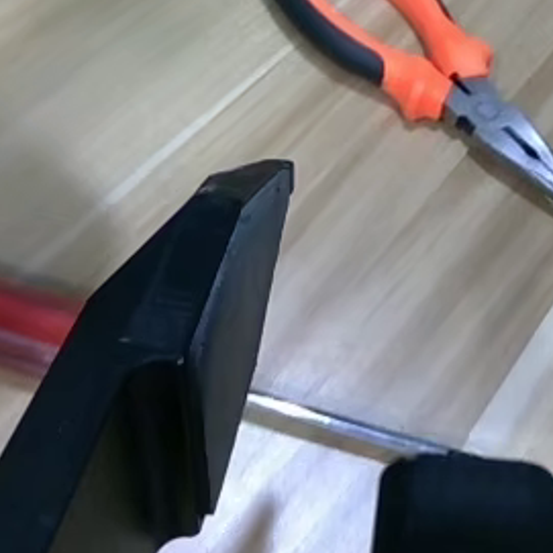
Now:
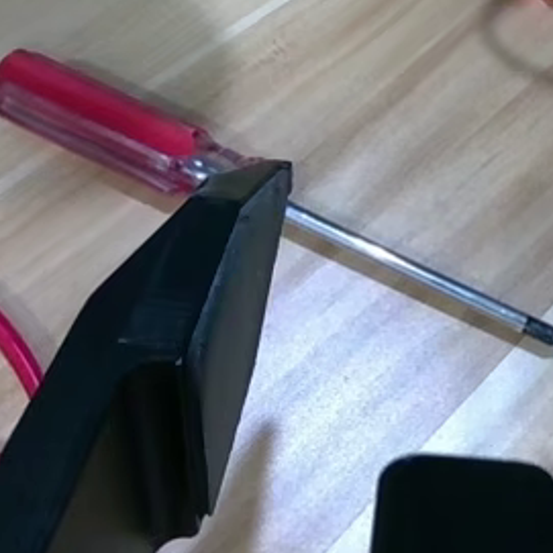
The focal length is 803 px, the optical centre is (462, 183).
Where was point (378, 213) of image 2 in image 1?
[283, 366]
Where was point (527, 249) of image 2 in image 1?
[441, 377]
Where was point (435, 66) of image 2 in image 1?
[326, 201]
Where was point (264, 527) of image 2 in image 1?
out of view
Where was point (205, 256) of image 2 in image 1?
on the gripper
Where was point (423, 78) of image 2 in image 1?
[315, 215]
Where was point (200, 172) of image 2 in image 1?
hidden
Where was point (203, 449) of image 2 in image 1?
on the gripper
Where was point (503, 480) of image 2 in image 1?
on the gripper
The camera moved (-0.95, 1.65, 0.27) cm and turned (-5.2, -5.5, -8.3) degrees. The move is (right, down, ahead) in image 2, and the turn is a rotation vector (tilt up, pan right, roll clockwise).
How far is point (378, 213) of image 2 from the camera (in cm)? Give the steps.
Match in image 1: (283, 366)
Lens distortion: small
Corrected for the turn = (283, 366) rotated by (5.2, 5.5, 8.3) degrees = (346, 267)
Shift in y = 267 - 213 = 54 px
Pixels from centre = 267 - 183 = 84 px
Depth = (focal length * move down - pixels from centre * move ahead) / shift = (803 * 1.65 - 84 * 0.27) / 54 = (1324.95 - 22.68) / 54 = 1302.27 / 54 = 24.1 cm
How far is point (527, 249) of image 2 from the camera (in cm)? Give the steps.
Match in image 1: (441, 377)
Lens distortion: small
Corrected for the turn = (441, 377) rotated by (5.2, 5.5, 8.3) degrees = (496, 302)
Shift in y = 302 - 249 = 53 px
Pixels from centre = 302 - 183 = 119 px
Depth = (focal length * move down - pixels from centre * move ahead) / shift = (803 * 1.65 - 119 * 0.27) / 53 = (1324.95 - 32.13) / 53 = 1292.82 / 53 = 24.4 cm
